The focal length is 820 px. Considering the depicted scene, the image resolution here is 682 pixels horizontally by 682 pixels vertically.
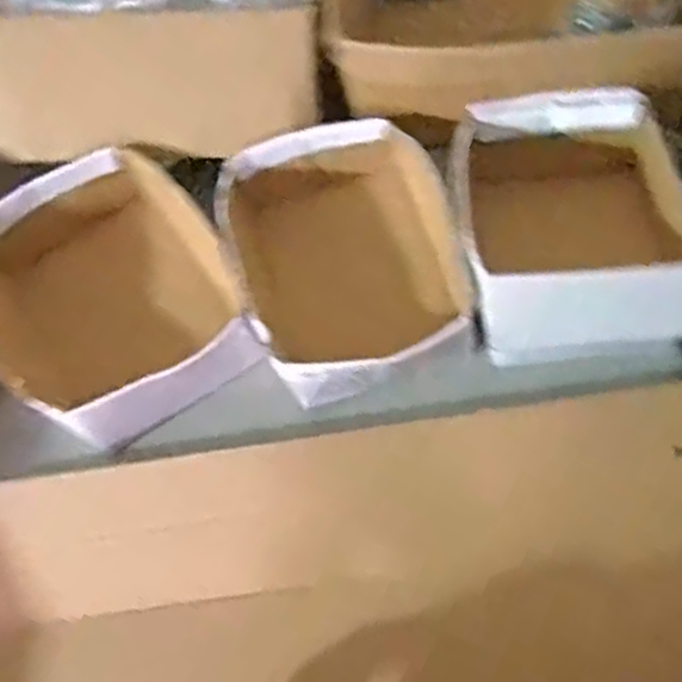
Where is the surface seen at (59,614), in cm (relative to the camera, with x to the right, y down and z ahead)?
(-20.6, 20.5, 63.9)

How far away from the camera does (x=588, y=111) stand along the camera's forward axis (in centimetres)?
70.4

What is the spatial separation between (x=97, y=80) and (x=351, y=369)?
0.41m

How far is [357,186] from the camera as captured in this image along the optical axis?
30.37 inches

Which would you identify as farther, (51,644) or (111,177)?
(111,177)

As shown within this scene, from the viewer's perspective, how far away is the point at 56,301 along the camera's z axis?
0.76 meters

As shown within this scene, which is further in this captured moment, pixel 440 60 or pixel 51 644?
pixel 440 60

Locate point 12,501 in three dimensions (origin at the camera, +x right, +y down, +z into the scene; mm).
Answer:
(-247, 125, 671)

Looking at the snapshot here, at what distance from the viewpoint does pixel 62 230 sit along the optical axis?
0.80m

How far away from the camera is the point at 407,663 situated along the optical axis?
59.7 cm

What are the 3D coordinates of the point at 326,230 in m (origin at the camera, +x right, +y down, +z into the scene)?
(-0.010, -0.101, 0.781)

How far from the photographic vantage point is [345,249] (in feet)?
2.54

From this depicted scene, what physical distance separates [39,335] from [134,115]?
26.2cm

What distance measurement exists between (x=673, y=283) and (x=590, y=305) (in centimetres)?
6.0

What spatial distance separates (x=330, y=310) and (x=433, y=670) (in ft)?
1.11

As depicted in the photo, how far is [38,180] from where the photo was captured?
30.33 inches

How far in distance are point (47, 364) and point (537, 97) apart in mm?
476

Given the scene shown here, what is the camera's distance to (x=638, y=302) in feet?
1.88

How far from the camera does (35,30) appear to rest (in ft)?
2.64

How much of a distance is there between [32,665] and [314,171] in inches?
18.49

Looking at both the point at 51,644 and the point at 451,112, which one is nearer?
the point at 51,644
